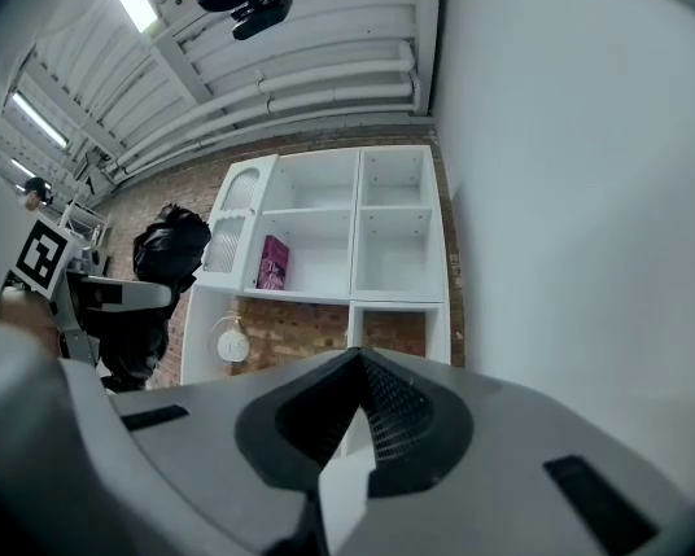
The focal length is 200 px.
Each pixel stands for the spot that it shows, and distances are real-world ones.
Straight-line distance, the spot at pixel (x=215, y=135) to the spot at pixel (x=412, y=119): 1703 millimetres.
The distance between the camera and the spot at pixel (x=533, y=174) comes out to 315 millimetres.
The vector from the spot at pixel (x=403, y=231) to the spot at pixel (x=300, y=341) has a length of 717 millimetres.
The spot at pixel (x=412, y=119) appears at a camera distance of 1135 millimetres.
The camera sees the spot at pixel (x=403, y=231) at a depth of 789 millimetres.
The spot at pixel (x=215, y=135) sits 1304 millimetres from the camera.
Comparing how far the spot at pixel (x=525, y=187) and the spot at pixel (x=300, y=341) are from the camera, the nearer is the spot at pixel (x=525, y=187).
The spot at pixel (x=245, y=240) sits 721 millimetres from the camera.
